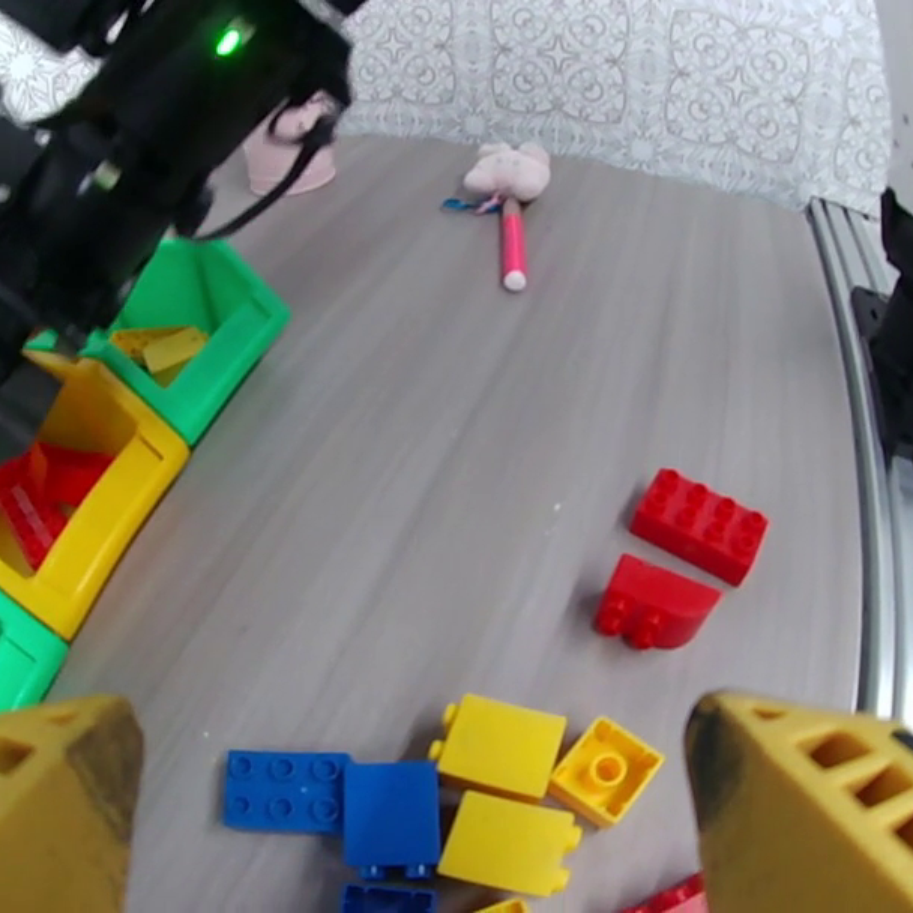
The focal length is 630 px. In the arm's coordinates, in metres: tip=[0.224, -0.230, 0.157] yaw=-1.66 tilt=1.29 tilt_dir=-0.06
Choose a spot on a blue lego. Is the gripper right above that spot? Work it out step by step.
Blue lego: at (389, 801)
Spot straight below the gripper: (436, 847)
Gap right in the image ≈ -0.016 m
Gap up in the image ≈ 0.018 m
Image right, in the arm's axes = (cos(yaw), sin(yaw)) = (cos(-1.66), sin(-1.66)) = (-0.089, -0.996)
Image up, in the arm's axes = (-sin(yaw), cos(yaw)) = (0.996, -0.089)
Move = gap right · image right + gap up · image up = -0.016 · (-0.089, -0.996) + 0.018 · (0.996, -0.089) = (0.019, 0.014) m
Goal = tip + move = (0.224, -0.230) + (0.019, 0.014) = (0.243, -0.216) m
Distance to move = √(0.019² + 0.014²) = 0.024 m
Lined up (within 0.02 m)? 0.024 ≥ 0.02, so no
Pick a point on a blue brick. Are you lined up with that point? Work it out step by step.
Blue brick: at (289, 793)
Spot straight below the gripper: (436, 847)
Gap right in the image ≈ -0.054 m
Gap up in the image ≈ 0.022 m
Image right, in the arm's axes = (cos(yaw), sin(yaw)) = (cos(-1.66), sin(-1.66)) = (-0.089, -0.996)
Image up, in the arm's axes = (-sin(yaw), cos(yaw)) = (0.996, -0.089)
Move = gap right · image right + gap up · image up = -0.054 · (-0.089, -0.996) + 0.022 · (0.996, -0.089) = (0.027, 0.052) m
Goal = tip + move = (0.224, -0.230) + (0.027, 0.052) = (0.251, -0.178) m
Distance to move = √(0.027² + 0.052²) = 0.059 m
Lined up (within 0.02 m)? 0.059 ≥ 0.02, so no
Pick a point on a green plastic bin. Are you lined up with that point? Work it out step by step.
Green plastic bin: at (192, 283)
Spot straight below the gripper: (436, 847)
Gap right in the image ≈ -0.144 m
Gap up in the image ≈ 0.319 m
Image right, in the arm's axes = (cos(yaw), sin(yaw)) = (cos(-1.66), sin(-1.66)) = (-0.089, -0.996)
Image up, in the arm's axes = (-sin(yaw), cos(yaw)) = (0.996, -0.089)
Move = gap right · image right + gap up · image up = -0.144 · (-0.089, -0.996) + 0.319 · (0.996, -0.089) = (0.331, 0.115) m
Goal = tip + move = (0.224, -0.230) + (0.331, 0.115) = (0.555, -0.115) m
Distance to move = √(0.331² + 0.115²) = 0.350 m
Lined up (within 0.02 m)? 0.350 ≥ 0.02, so no
